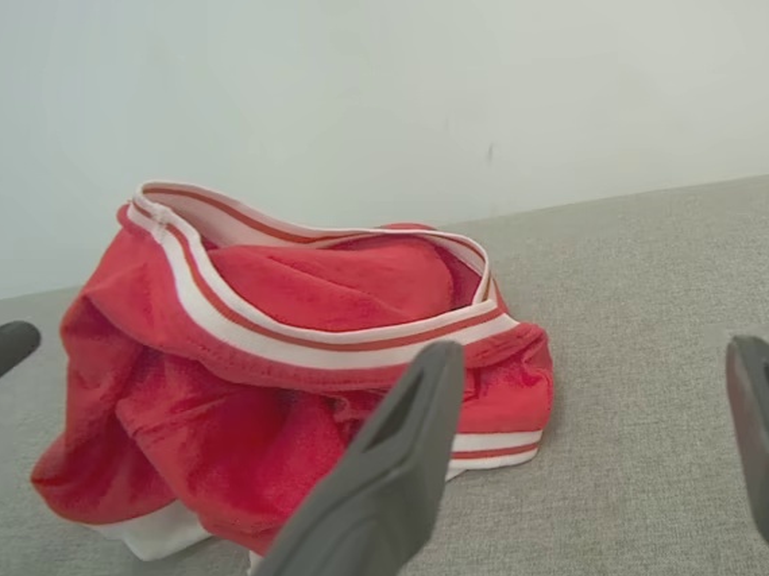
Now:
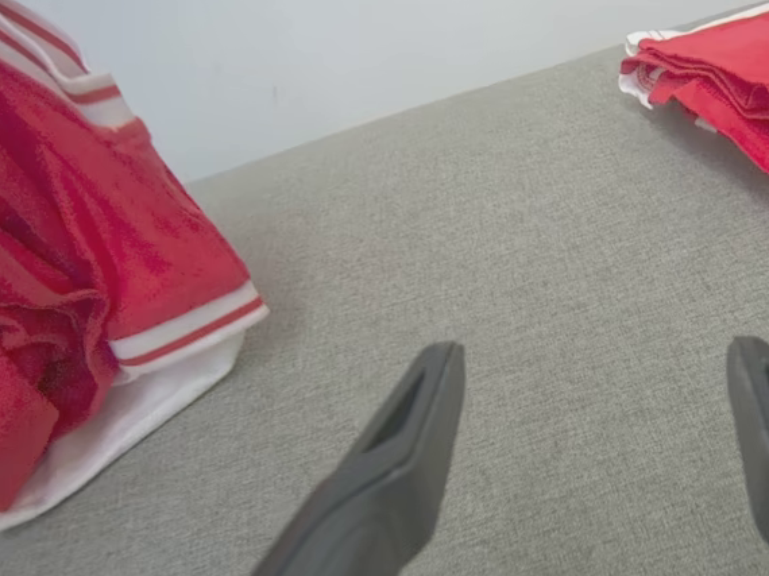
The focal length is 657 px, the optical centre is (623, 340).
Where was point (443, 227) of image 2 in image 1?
[681, 348]
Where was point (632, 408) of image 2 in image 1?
out of view
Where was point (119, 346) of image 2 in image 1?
hidden
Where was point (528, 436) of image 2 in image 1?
out of view
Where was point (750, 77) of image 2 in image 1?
out of view
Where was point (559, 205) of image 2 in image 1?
out of view
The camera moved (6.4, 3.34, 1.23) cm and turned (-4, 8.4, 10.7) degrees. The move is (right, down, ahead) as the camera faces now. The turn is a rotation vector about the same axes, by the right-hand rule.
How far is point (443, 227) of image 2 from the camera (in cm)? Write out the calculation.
Match in image 1: (681, 348)
Lens distortion: small
Without the rotation = (681, 348) rotated by (4, -8.4, -10.7) degrees = (581, 300)
Disparity in x = 581 - 443 = 138 px
Pixels from centre = 581 - 623 = -42 px
Depth = (focal length * move right - pixels from centre * move ahead) / disparity = (657 * 6.4 - (-42) * 1.23) / 138 = (4204.8 - (-51.66)) / 138 = 4256.46 / 138 = 30.8 cm
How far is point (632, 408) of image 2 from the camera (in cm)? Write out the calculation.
Match in image 1: out of view, so can't triangulate
Depth ≈ 21.4 cm
